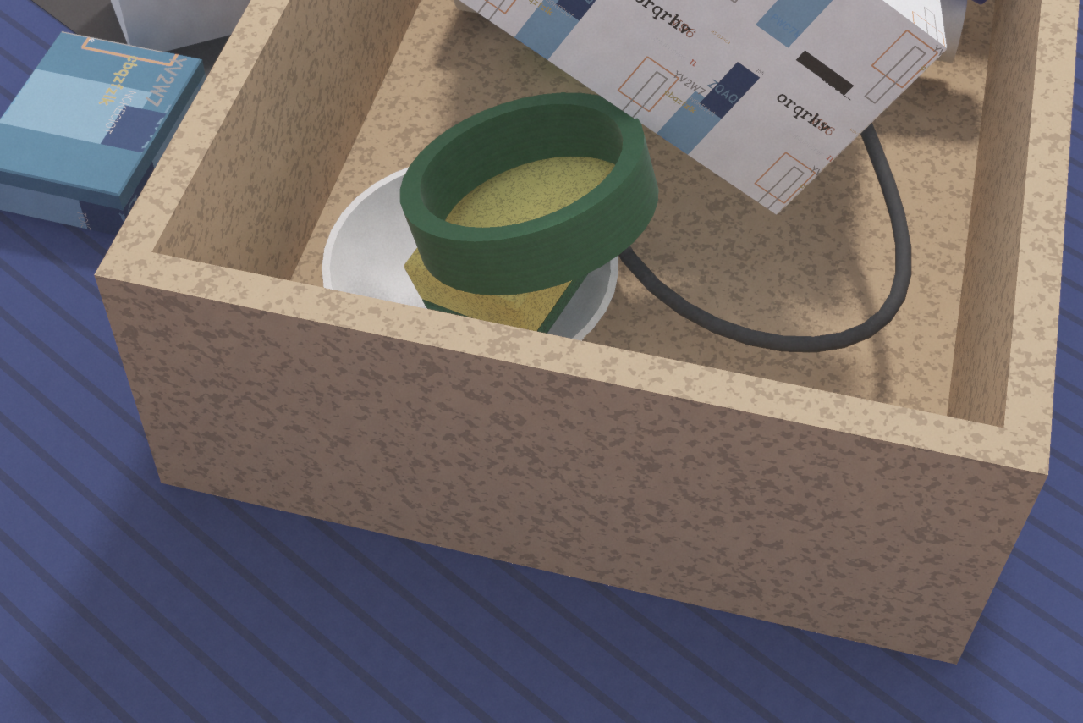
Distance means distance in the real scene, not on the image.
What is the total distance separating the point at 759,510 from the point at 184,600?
210 millimetres

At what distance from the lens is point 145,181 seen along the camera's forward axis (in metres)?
0.67

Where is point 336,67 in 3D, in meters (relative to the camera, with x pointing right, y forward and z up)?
(-0.086, 0.656, 0.123)

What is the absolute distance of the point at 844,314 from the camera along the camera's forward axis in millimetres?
646

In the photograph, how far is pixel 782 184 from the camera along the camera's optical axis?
57.8 centimetres

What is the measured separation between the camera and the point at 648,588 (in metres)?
0.56

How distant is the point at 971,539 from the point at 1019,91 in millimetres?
197

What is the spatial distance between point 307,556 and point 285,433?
0.06 metres

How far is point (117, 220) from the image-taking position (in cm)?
66.2

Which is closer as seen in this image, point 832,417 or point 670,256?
point 832,417

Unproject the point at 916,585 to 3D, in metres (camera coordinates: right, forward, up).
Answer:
(0.125, 0.520, -0.074)

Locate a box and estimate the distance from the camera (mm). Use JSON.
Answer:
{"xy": [91, 129], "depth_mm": 672}

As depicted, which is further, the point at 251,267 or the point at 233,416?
the point at 251,267

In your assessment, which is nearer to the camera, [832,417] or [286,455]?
[832,417]

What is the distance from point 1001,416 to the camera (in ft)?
1.56

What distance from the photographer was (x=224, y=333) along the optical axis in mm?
507

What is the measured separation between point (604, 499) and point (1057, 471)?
194mm

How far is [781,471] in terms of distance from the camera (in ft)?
1.60
